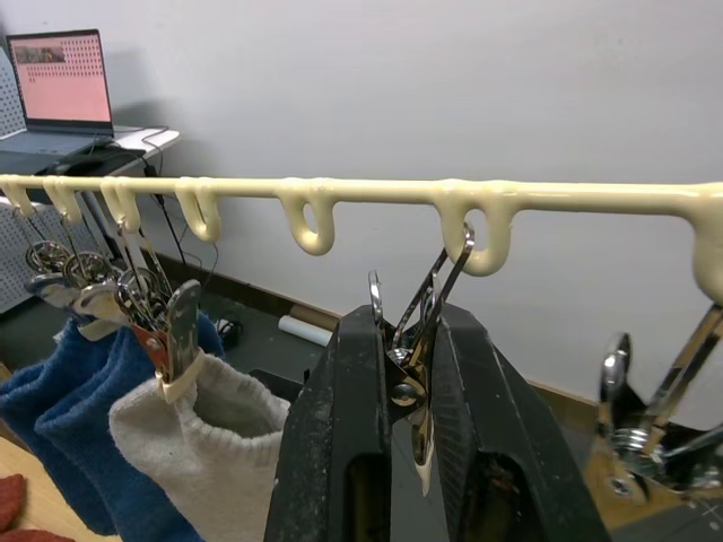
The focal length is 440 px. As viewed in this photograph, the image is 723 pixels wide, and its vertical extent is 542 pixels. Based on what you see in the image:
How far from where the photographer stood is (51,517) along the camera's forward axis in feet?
1.019

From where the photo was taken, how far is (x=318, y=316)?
125.4 cm

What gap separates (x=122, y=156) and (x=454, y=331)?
1.060 meters

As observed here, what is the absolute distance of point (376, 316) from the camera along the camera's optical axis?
0.090 metres

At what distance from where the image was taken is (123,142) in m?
1.018

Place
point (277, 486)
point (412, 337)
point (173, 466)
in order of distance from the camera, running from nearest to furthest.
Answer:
1. point (277, 486)
2. point (412, 337)
3. point (173, 466)

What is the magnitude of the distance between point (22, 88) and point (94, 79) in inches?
9.94

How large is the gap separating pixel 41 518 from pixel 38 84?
3.790ft

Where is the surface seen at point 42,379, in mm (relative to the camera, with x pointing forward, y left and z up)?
(187, 137, -48)

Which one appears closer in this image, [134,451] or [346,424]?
[346,424]

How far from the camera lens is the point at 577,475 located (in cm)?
6.0

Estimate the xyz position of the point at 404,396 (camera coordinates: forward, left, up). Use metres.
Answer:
(0.092, -0.009, -0.027)

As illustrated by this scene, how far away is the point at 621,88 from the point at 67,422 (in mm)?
772

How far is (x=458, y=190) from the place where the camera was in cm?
8.8

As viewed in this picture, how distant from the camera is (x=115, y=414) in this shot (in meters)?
0.158

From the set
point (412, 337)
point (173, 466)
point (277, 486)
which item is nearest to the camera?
point (277, 486)

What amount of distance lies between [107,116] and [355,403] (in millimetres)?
1207

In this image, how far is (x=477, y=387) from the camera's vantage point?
0.229 feet

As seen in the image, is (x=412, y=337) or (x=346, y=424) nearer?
(x=346, y=424)

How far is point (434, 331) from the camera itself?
90 millimetres

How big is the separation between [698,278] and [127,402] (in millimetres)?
171

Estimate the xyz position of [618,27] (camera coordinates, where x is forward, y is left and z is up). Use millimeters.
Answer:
(623, -366, 344)
